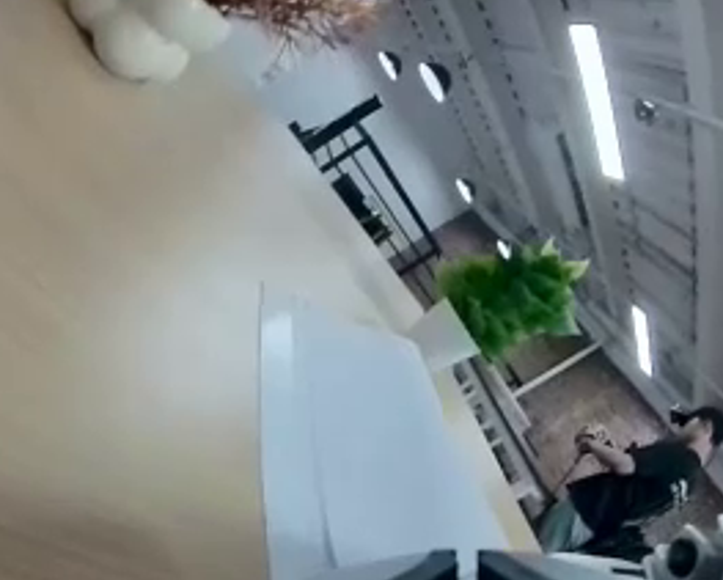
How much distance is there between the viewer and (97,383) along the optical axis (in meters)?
0.14

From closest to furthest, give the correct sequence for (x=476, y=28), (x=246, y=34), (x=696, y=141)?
(x=246, y=34), (x=696, y=141), (x=476, y=28)

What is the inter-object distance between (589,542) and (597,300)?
3737 mm

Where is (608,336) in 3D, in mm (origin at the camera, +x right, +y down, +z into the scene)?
(2829, 496, 4192)

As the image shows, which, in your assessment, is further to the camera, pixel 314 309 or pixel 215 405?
pixel 314 309

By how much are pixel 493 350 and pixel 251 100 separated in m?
0.59

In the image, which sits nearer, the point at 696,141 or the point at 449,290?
the point at 449,290

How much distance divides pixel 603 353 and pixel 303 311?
485.3cm

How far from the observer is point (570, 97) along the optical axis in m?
3.42

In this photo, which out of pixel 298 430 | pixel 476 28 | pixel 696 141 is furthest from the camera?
pixel 476 28

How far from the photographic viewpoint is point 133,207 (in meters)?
0.23

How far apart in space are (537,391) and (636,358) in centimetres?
123.9

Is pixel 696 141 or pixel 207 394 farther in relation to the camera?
pixel 696 141

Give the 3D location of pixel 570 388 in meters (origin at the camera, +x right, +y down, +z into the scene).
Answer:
(2.324, 1.102, 4.162)

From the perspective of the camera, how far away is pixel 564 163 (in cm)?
429.8

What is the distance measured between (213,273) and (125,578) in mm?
190

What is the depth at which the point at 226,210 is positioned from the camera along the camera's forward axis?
0.35 meters

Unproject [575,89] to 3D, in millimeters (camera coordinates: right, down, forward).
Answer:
(1848, -1921, 3336)

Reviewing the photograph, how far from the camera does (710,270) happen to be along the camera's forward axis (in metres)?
2.36

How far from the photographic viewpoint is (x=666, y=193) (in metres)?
2.93

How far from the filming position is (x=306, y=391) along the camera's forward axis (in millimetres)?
262

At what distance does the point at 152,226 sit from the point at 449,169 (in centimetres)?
549.4

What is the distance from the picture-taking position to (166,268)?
0.23 metres
